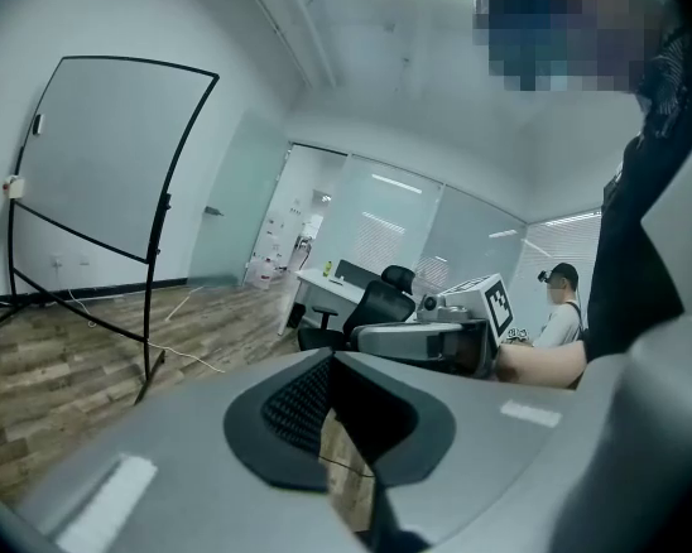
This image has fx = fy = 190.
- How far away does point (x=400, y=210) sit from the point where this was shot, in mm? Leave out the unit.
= 2449
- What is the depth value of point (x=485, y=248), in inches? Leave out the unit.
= 89.7
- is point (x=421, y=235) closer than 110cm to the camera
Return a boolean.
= False
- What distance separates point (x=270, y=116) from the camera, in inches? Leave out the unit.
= 83.7
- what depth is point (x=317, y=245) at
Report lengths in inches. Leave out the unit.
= 104.6
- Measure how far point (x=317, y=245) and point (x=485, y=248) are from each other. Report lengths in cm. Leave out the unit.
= 233.3
